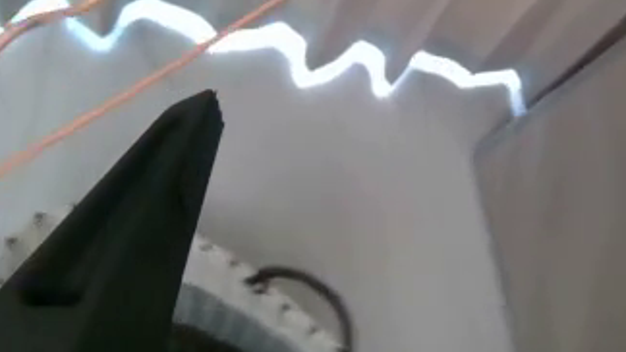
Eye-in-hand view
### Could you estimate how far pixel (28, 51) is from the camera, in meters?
about 1.267m

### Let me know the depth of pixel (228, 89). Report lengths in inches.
about 53.2in

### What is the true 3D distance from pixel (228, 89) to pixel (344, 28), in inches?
about 11.0in

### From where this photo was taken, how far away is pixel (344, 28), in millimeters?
about 1346mm

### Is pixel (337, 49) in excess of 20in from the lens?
yes

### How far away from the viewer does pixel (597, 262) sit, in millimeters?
about 1104mm

